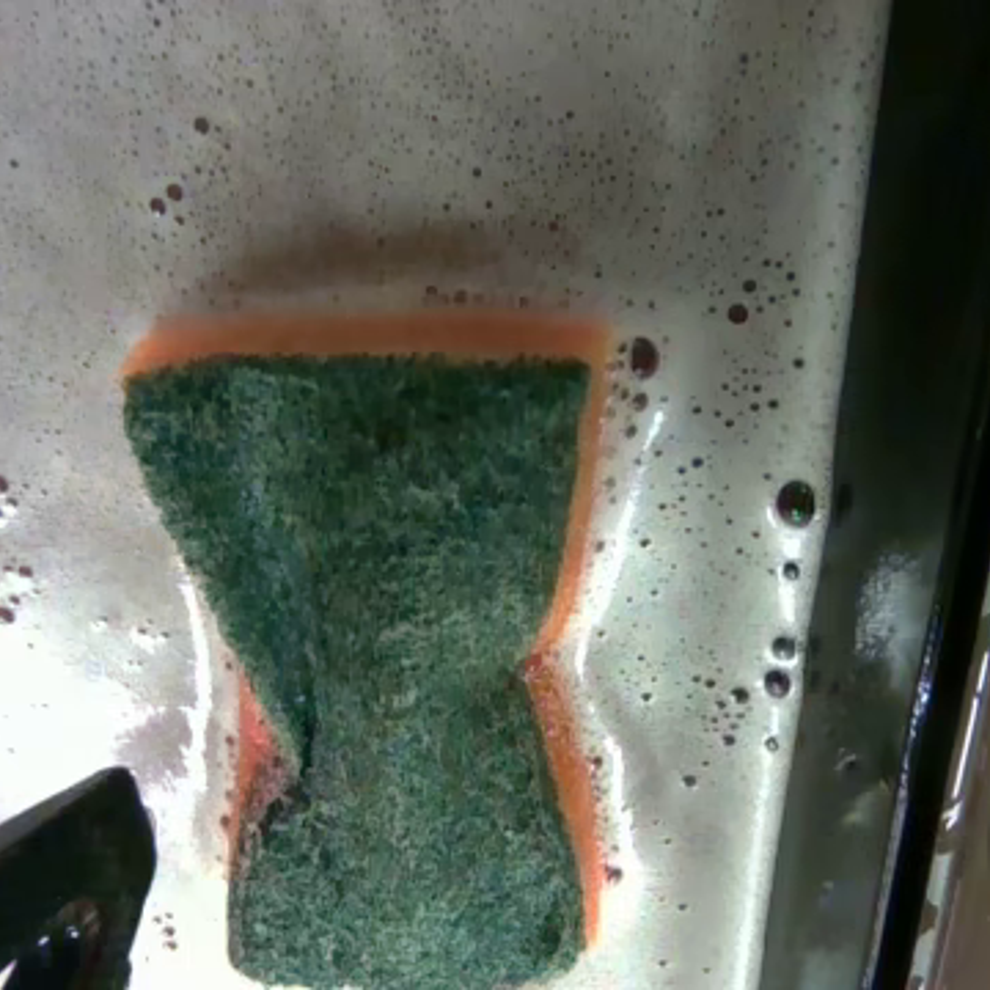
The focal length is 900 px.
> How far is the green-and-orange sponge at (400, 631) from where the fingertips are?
~29 mm
